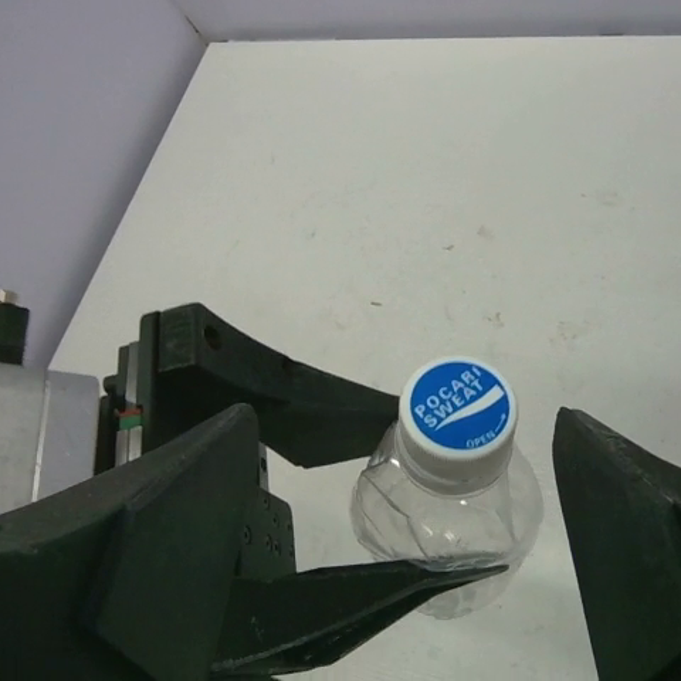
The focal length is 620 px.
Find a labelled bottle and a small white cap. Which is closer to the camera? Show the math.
Labelled bottle: at (447, 510), depth ≈ 17.1 cm
Small white cap: at (458, 412), depth ≈ 15.0 cm
Compare the depths: 15.0 < 17.1
Closer to the camera: small white cap
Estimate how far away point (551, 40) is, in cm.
68.8
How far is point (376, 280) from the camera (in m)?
0.635
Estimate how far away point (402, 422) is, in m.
0.152
